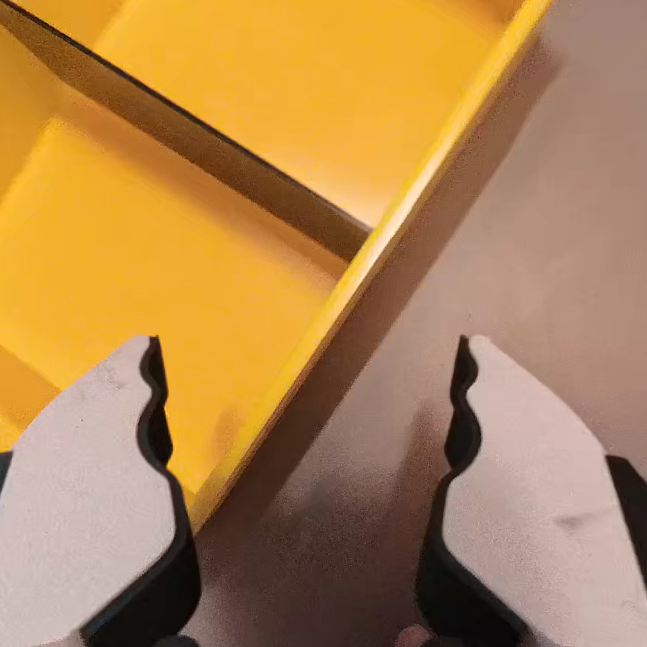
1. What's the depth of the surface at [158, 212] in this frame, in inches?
10.2 inches.
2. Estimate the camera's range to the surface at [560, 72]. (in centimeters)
24.3 centimeters.
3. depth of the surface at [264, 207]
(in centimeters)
24.6 centimeters.
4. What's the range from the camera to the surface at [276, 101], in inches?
10.1 inches.
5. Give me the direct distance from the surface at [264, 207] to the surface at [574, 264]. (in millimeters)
140 millimeters.
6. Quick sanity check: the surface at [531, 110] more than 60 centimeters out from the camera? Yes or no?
No.
